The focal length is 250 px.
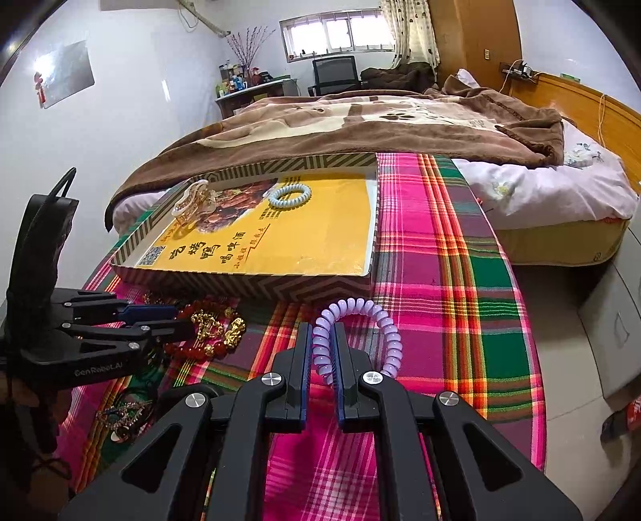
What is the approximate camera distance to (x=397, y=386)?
0.074 metres

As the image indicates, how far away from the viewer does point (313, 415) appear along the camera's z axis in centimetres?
12.9

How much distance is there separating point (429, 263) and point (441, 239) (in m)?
0.037

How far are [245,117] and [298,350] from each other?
3.675 feet

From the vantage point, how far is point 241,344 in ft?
0.567

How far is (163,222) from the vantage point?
334mm

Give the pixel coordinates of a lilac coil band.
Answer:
(360, 321)

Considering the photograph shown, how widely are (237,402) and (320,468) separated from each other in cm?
8.4

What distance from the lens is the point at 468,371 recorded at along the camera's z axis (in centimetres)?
12.7

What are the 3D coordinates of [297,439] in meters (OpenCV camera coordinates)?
(-0.012, 0.099, 0.119)

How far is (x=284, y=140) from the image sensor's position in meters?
0.685

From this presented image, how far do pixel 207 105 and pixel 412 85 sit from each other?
189.1cm

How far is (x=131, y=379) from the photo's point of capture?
0.156m

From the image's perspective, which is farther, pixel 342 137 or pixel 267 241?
pixel 342 137

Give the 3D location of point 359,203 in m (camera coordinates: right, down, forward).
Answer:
(0.047, -0.075, 0.276)

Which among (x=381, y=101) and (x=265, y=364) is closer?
(x=265, y=364)

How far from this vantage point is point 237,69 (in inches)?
74.85

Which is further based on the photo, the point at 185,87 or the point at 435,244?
the point at 185,87
